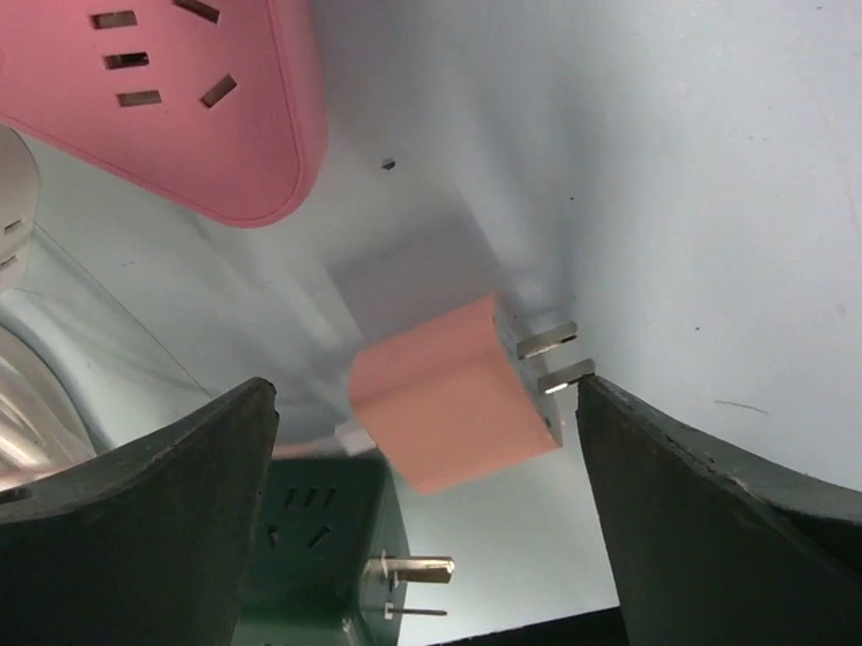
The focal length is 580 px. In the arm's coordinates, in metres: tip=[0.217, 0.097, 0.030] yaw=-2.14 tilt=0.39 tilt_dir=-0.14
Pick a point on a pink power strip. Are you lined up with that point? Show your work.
Pink power strip: pixel (167, 86)
Going straight down, the gripper lands at: (425, 391)
Gap right in the image: about -0.044 m
Gap up in the image: about 0.075 m
Image right, in the arm's axes = (cos(yaw), sin(yaw)) = (cos(-2.14), sin(-2.14)) = (-0.539, -0.842)
Image up, in the arm's axes = (-sin(yaw), cos(yaw)) = (0.842, -0.539)
Move = gap right * image right + gap up * image up = -0.044 * (-0.539, -0.842) + 0.075 * (0.842, -0.539) = (0.087, -0.003) m
Goal = tip + move = (0.217, 0.097) + (0.087, -0.003) = (0.304, 0.094) m
Length of the move = sqrt(0.087^2 + (-0.003)^2) = 0.087 m
Lined up (within 0.02 m)? 0.087 >= 0.02, so no
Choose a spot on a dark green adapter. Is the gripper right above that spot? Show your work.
Dark green adapter: pixel (333, 568)
Going straight down, the gripper lands at: (425, 391)
Gap right in the image: about -0.021 m
Gap up in the image: about -0.045 m
Image right, in the arm's axes = (cos(yaw), sin(yaw)) = (cos(-2.14), sin(-2.14)) = (-0.539, -0.842)
Image up, in the arm's axes = (-sin(yaw), cos(yaw)) = (0.842, -0.539)
Move = gap right * image right + gap up * image up = -0.021 * (-0.539, -0.842) + (-0.045) * (0.842, -0.539) = (-0.027, 0.042) m
Goal = tip + move = (0.217, 0.097) + (-0.027, 0.042) = (0.190, 0.139) m
Length of the move = sqrt((-0.027)^2 + 0.042^2) = 0.050 m
Lined up (within 0.02 m)? 0.050 >= 0.02, so no
